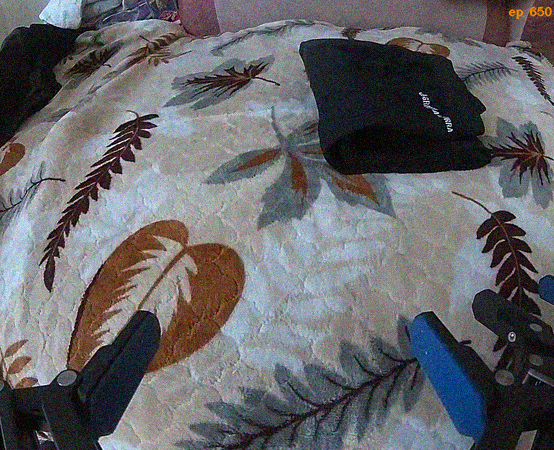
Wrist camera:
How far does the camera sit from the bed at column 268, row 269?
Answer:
Roughly 20.3 centimeters from the viewpoint.
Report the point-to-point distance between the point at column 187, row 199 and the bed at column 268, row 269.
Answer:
roughly 9.8 centimeters
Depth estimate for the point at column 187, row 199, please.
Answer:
Somewhere near 24.7 centimeters.
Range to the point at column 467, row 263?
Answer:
The point at column 467, row 263 sits about 19.1 centimeters away.
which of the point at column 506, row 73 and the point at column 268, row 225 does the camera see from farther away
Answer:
The point at column 506, row 73.
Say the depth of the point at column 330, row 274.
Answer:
I'd say 19.7 centimeters.
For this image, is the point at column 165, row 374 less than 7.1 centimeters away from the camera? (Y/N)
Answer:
N
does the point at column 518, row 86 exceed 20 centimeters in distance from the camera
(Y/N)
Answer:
Y
